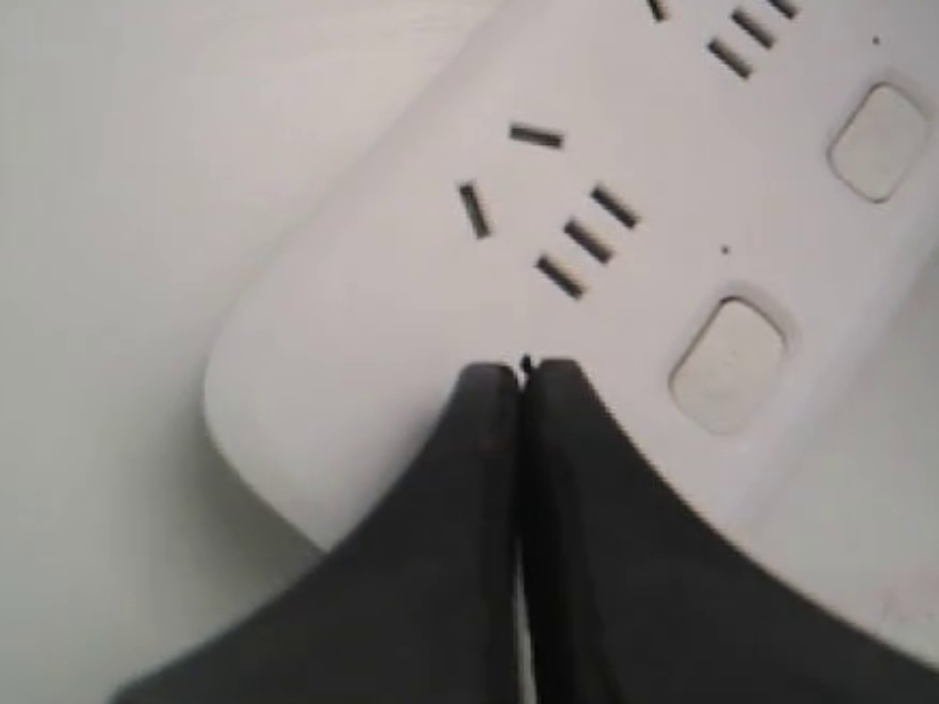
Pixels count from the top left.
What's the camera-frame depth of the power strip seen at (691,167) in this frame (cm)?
15.2 centimeters.

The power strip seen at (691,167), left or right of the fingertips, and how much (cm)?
Right: 2.5 centimeters.

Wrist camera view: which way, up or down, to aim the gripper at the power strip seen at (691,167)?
Up.

